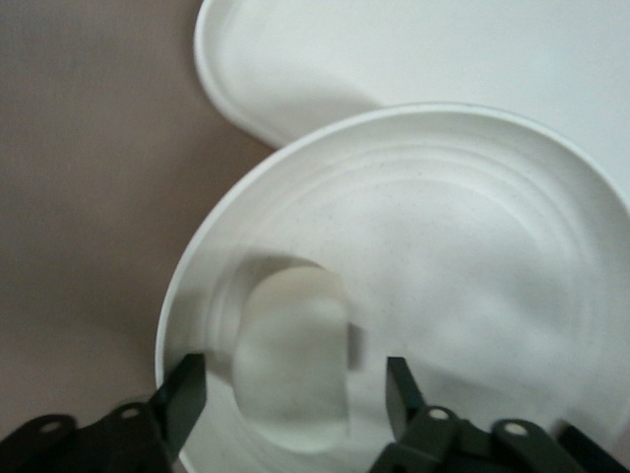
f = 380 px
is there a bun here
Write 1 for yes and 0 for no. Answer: 1
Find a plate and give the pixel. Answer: (x=472, y=255)
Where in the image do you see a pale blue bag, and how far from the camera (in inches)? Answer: I'd need a view that shows the pale blue bag, and this one doesn't.
